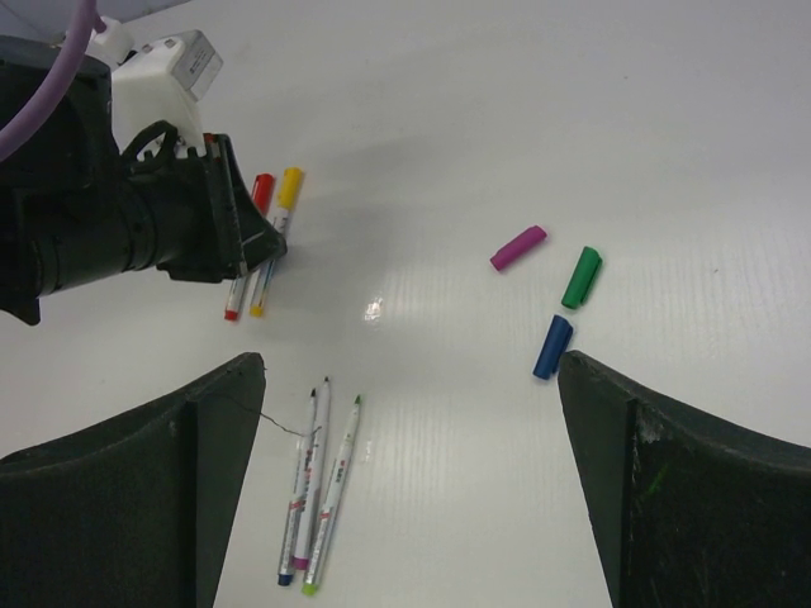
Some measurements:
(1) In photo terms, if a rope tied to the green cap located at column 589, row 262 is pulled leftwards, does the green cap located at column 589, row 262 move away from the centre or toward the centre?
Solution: toward the centre
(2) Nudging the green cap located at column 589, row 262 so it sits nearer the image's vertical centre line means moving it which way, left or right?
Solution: left
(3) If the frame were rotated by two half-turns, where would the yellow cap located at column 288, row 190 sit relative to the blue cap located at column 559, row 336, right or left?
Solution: left
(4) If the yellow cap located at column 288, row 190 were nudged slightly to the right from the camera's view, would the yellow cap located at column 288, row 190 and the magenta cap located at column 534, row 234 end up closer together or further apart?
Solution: closer together
